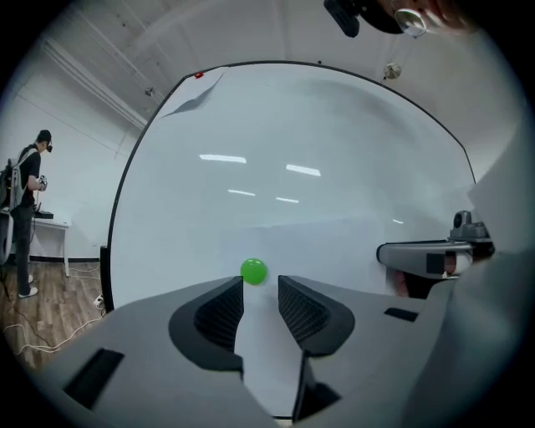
the magnet width, estimated: 3.1 cm.
camera range to the magnet: 13.7 cm.
